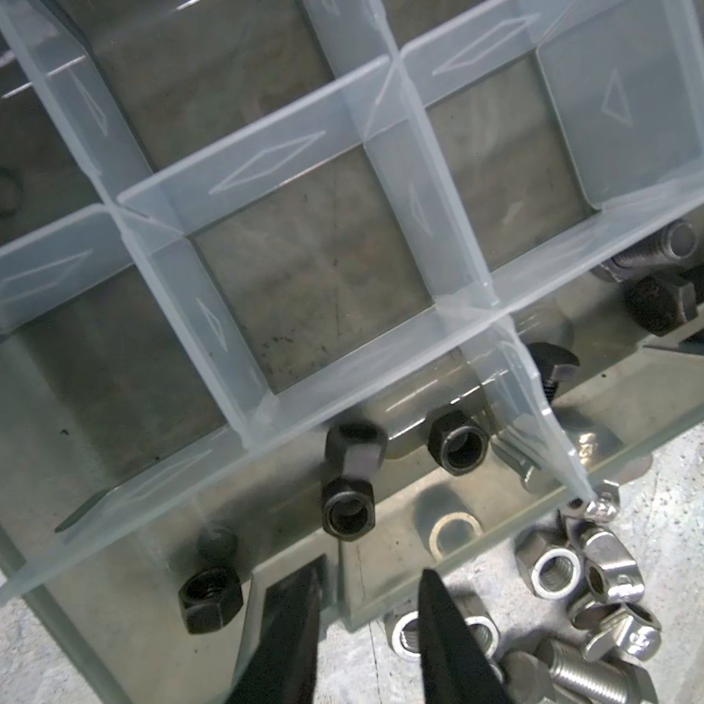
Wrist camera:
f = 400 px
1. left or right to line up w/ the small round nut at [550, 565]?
right
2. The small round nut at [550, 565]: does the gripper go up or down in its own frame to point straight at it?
down
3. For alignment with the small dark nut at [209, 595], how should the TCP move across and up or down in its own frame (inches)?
2.2 inches left / 1.9 inches down
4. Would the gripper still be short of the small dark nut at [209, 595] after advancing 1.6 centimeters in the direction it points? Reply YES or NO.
YES
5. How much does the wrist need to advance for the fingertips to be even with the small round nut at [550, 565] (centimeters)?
5.7 centimeters
